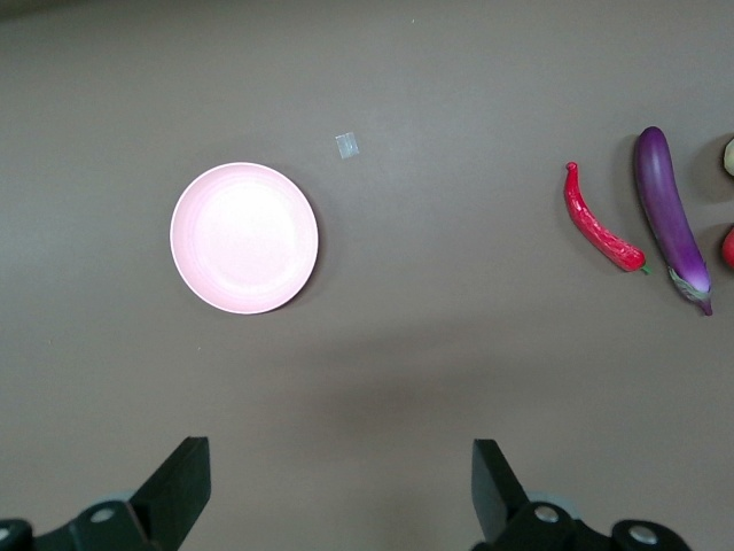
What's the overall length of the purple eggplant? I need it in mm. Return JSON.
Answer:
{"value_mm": 224}
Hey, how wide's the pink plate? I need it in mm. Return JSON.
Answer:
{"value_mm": 193}
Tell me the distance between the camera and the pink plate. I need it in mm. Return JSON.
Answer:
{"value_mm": 597}
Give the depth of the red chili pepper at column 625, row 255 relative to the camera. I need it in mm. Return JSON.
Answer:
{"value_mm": 555}
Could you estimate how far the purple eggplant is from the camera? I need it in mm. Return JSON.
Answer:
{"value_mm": 533}
